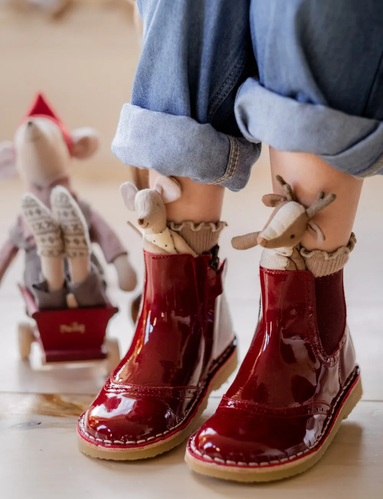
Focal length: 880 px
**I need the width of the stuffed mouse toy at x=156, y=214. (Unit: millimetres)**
46 millimetres

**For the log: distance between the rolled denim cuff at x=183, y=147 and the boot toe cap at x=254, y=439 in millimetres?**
242 millimetres

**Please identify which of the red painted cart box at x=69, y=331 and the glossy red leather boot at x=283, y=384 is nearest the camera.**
The glossy red leather boot

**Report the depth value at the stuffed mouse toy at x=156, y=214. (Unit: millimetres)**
766 millimetres

